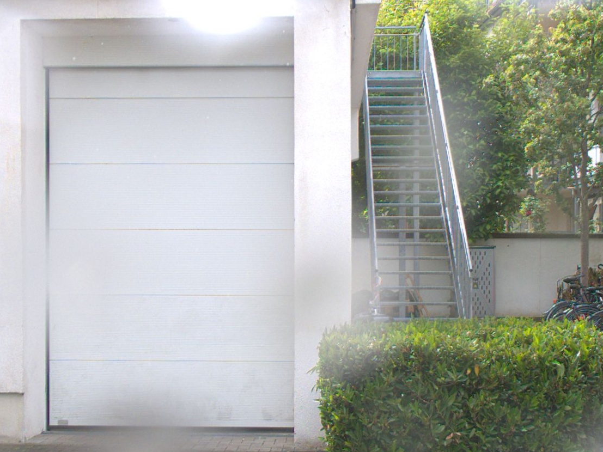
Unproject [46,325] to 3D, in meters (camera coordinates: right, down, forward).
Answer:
(-2.45, 0.91, 8.44)

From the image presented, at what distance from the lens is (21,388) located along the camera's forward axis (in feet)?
25.6

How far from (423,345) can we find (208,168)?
356cm

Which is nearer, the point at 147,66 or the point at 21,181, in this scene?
the point at 21,181

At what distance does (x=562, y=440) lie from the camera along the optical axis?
5717 mm

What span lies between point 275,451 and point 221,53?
3.66 metres

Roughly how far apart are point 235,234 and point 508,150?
11.8m

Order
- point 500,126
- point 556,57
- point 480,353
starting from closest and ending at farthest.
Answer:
point 480,353 < point 556,57 < point 500,126

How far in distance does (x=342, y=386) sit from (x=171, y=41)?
405 centimetres

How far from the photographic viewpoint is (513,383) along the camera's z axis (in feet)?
18.9

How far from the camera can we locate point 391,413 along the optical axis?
5.99 meters

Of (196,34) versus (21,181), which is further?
(196,34)

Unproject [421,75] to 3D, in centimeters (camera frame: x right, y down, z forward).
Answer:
(218, -260, 1603)

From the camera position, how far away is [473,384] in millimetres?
5780

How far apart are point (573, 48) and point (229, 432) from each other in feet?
27.5

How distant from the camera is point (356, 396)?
19.0 ft

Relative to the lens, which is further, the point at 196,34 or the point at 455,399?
the point at 196,34

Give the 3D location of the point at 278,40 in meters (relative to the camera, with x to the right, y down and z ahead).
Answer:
(-0.22, -1.69, 8.48)

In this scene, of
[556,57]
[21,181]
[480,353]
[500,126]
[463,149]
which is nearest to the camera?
[480,353]

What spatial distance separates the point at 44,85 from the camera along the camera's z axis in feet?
28.0

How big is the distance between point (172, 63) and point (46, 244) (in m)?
2.06

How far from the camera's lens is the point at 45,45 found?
28.0 feet

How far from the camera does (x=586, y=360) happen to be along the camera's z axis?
19.0ft
